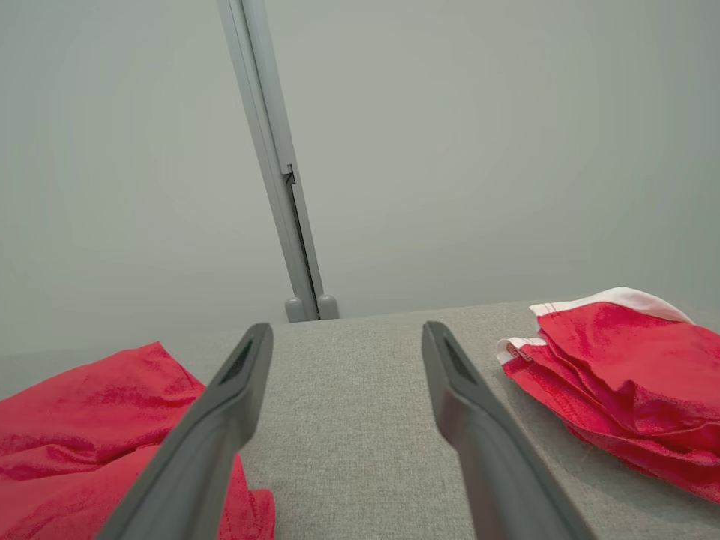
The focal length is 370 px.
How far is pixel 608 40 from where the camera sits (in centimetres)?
57.6

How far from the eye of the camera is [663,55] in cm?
57.8

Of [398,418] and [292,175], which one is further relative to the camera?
[292,175]

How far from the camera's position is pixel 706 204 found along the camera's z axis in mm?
659

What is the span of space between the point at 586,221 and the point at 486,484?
733 mm

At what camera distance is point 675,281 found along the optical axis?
716 millimetres

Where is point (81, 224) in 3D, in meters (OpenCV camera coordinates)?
(-0.565, -0.093, 0.716)

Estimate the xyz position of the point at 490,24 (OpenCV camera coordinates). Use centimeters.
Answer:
(19.2, -36.2, 57.4)

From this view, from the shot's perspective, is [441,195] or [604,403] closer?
[604,403]

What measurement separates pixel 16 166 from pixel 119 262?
0.838 feet

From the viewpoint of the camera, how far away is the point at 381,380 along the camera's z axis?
0.998 feet

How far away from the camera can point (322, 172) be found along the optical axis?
663 millimetres

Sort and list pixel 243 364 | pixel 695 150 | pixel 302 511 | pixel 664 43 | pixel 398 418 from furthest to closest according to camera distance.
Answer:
pixel 695 150 > pixel 664 43 > pixel 398 418 > pixel 302 511 > pixel 243 364

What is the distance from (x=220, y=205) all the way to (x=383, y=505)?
623mm

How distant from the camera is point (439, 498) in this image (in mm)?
202

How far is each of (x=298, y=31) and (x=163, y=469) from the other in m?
0.665

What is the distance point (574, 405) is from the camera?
0.709 feet
